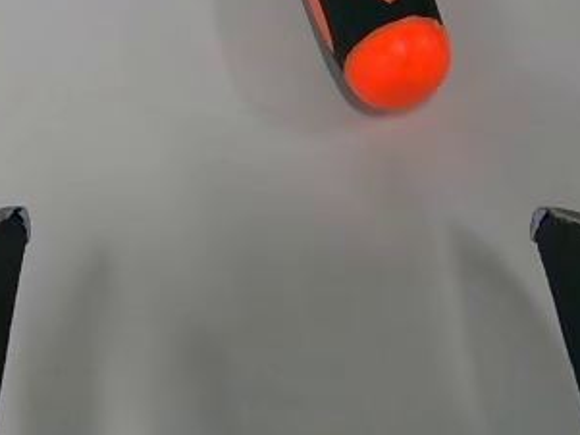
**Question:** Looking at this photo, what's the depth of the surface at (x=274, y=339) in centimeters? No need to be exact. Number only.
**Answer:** 14

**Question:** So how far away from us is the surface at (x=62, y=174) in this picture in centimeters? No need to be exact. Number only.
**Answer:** 15

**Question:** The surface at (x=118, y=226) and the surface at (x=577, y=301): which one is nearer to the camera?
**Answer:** surface at (x=577, y=301)

